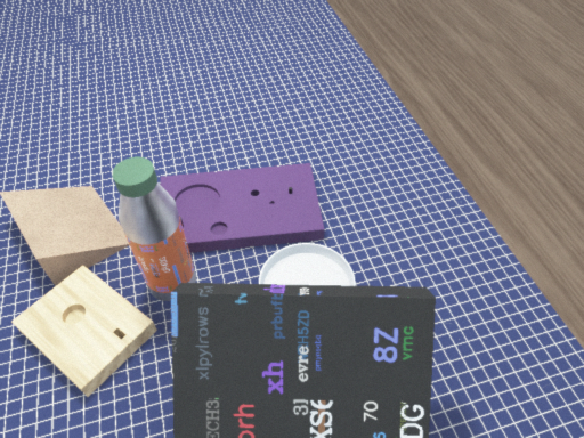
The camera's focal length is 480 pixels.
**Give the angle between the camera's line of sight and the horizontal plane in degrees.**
~50°

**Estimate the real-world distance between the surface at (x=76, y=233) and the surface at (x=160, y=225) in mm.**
~150 millimetres

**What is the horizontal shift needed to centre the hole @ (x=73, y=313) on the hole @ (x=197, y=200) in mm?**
~163 millimetres

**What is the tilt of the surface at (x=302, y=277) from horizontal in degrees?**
~0°

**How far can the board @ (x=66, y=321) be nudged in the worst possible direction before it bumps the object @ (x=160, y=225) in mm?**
~22 millimetres

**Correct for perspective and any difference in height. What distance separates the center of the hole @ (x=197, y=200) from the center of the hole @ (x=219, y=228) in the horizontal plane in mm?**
~47 millimetres

